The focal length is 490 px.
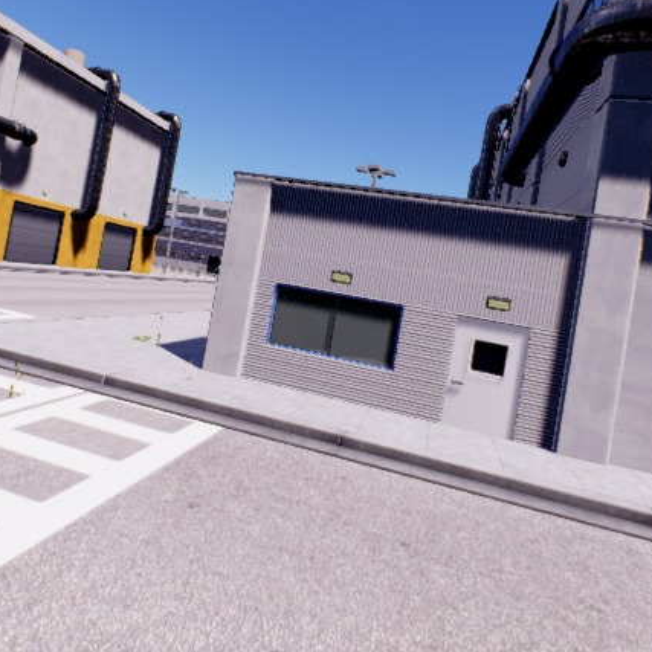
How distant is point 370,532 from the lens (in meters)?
6.44

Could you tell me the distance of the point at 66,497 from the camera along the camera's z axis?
5.83 metres

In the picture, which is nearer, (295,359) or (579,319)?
(579,319)

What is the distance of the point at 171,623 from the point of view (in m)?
4.30

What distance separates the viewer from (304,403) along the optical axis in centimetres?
1076

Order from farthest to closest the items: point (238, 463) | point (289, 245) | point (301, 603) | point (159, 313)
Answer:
point (159, 313) → point (289, 245) → point (238, 463) → point (301, 603)

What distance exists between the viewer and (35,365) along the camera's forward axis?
10.4 m

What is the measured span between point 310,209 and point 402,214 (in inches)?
85.9

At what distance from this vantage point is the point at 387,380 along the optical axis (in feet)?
37.4

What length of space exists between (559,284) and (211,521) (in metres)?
8.34

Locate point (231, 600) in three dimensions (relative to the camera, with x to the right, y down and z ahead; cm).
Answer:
(-86, 241, 471)

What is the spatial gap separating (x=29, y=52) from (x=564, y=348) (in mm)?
38261

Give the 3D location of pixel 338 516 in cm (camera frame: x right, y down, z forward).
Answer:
(14, 238, 666)

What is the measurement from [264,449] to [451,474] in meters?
3.17

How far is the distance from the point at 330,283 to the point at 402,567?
269 inches

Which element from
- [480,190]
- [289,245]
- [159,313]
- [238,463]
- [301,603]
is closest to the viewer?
[301,603]

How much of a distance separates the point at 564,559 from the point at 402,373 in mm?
5116

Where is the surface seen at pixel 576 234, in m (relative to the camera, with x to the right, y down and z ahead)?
(5.27, -2.00, 10.34)

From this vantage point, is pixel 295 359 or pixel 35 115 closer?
pixel 295 359

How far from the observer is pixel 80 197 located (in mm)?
39203

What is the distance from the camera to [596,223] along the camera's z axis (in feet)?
33.0

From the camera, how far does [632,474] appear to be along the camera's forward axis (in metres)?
10.1

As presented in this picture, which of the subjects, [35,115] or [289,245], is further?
[35,115]
